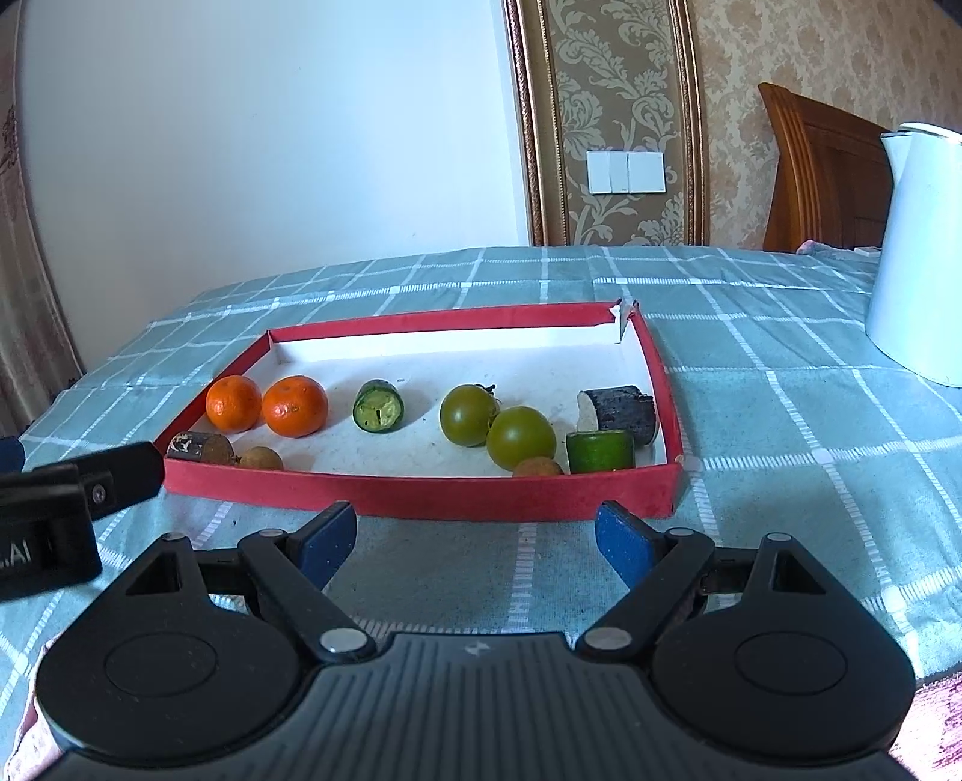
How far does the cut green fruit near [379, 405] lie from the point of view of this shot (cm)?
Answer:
around 27.4 centimetres
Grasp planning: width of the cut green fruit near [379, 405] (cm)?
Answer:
around 3.2 centimetres
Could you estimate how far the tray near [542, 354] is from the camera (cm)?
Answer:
around 34.3 centimetres
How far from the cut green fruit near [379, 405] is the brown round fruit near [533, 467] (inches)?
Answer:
around 4.5 inches
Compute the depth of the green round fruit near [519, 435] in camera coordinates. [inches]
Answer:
around 8.8 inches
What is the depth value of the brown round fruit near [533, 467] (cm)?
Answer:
around 20.5 centimetres
